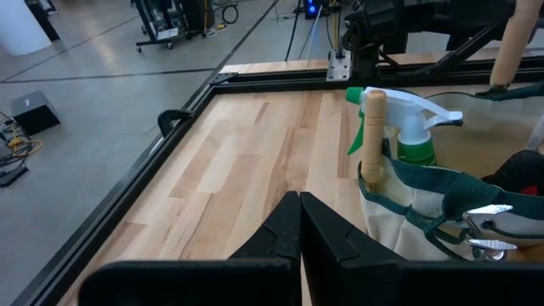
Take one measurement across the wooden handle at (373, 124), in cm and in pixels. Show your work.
Physical span ≈ 8.6 cm
Endpoints: (370, 187), (376, 88)
Apparent span = √((376 - 370)² + (187 - 88)²) = 99 px
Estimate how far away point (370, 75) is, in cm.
58.3
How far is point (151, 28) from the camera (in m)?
3.949
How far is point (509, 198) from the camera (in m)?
0.173
